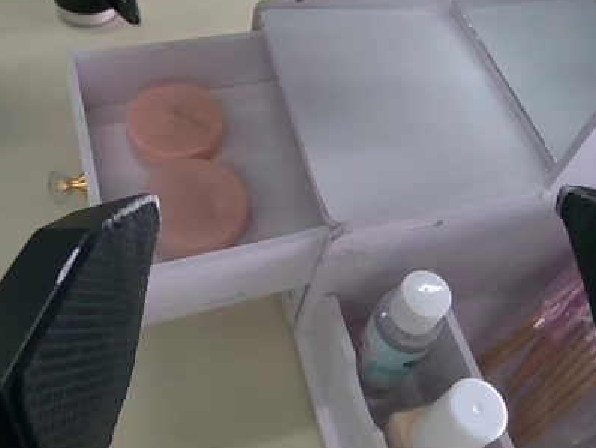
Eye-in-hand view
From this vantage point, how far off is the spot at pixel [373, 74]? 32.4 centimetres
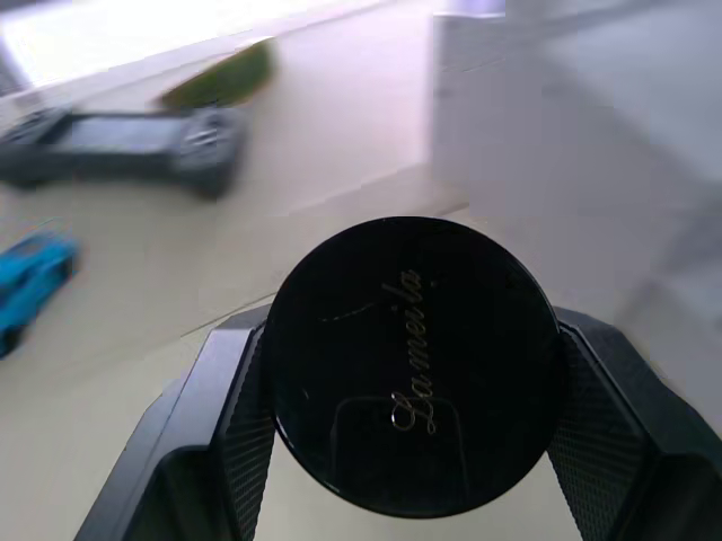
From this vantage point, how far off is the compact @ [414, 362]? 7.5 centimetres
